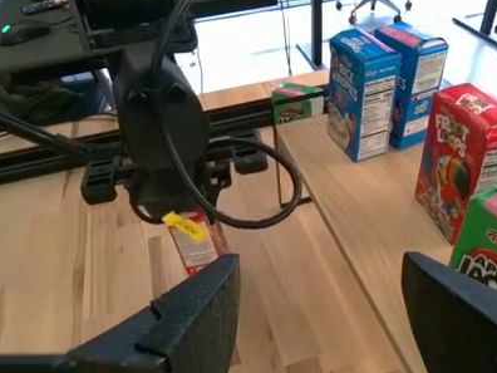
Q: Someone directly in front of the camera, looking back at it, wants to face the blue rectangular cardboard cereal box at 421,48. Should they turn left or right?
A: left
Q: Compared with the right side of the image, does the left side show more or less of the blue rectangular cardboard cereal box at 421,48?
A: less
